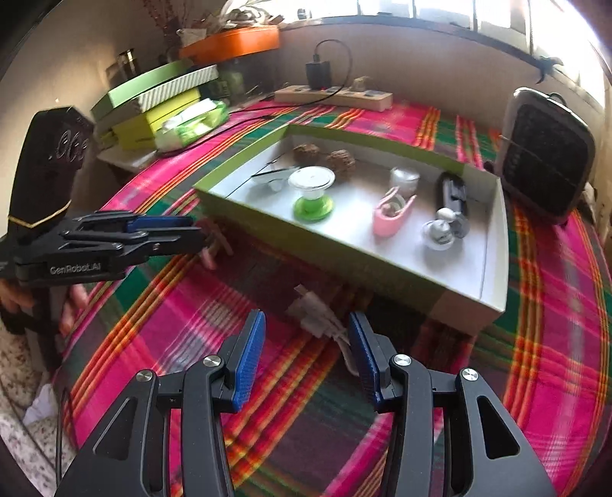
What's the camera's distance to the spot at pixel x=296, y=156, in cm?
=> 22.9 cm
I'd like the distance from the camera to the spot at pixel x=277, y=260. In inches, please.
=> 6.7 in
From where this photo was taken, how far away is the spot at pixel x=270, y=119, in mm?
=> 369 mm
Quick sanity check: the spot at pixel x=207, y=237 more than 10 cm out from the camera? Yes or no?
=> Yes
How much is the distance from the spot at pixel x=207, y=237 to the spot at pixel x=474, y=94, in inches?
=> 22.6 in
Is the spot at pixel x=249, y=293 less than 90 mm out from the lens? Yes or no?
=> No
